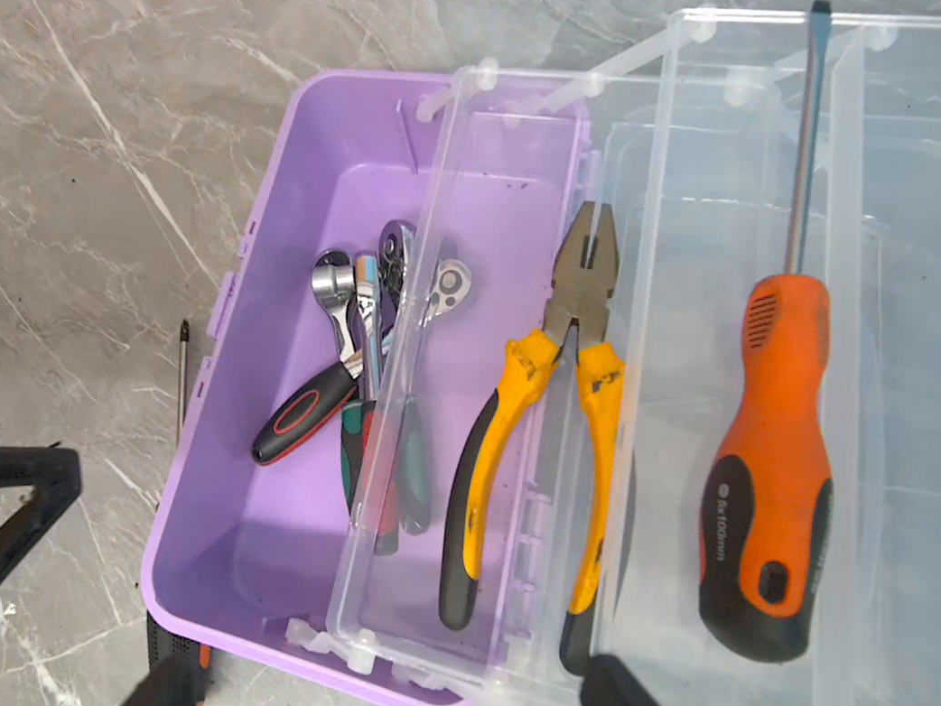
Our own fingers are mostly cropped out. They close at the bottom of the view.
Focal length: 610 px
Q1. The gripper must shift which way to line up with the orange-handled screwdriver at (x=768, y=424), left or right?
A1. right

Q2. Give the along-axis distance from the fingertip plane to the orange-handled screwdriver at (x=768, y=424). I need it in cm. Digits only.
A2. 8.2

